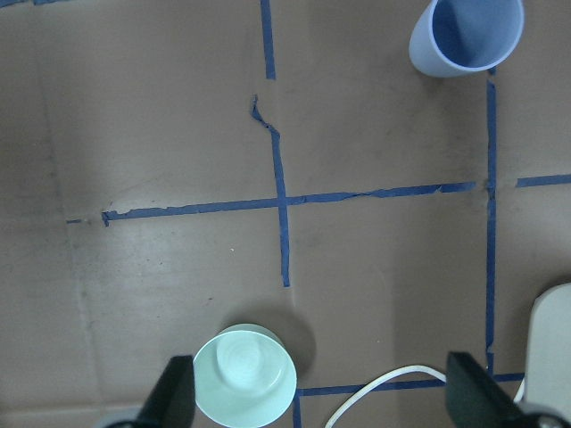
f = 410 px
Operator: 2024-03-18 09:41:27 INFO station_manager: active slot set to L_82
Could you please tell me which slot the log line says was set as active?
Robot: The active slot was set to L_82.
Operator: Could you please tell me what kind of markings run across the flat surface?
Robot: Blue tape-like lines
Operator: what's the real distance the spot at pixel (247, 377) to the mint-green bowl @ (245, 373)
Reply in plain English.
Robot: That's roughly 6 mm.
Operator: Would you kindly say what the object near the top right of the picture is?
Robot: A light blue cup
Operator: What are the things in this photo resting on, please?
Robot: A flat brownish-grey surface
